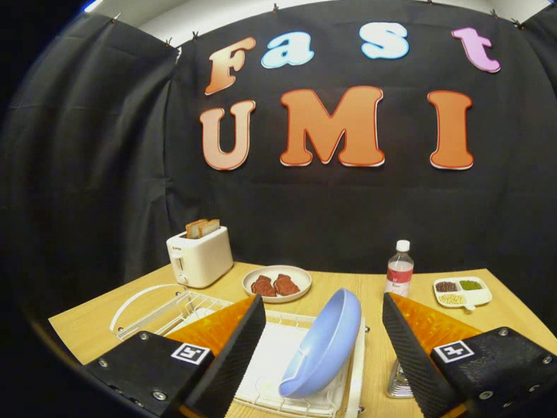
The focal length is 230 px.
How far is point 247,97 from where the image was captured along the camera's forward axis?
2.610 feet

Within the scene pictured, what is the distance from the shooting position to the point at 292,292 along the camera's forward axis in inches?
21.50

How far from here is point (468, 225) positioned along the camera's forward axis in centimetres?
55.0

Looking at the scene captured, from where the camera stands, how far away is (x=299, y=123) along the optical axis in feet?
2.388

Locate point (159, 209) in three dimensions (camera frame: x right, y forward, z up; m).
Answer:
(-0.592, 1.036, -0.004)

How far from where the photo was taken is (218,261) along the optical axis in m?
0.668

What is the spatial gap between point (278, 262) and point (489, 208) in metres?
0.779

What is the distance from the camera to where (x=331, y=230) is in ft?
2.437

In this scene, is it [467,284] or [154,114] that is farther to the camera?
[154,114]

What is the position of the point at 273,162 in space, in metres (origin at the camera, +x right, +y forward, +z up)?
(-0.019, 0.790, 0.184)

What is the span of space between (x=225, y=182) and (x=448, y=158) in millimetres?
798

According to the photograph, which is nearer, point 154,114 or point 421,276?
point 421,276

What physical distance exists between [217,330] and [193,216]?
0.975 meters

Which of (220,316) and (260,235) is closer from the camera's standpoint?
(220,316)

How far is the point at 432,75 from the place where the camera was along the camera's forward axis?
1.658ft

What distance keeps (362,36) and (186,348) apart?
38.58 inches

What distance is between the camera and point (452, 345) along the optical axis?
0.178ft
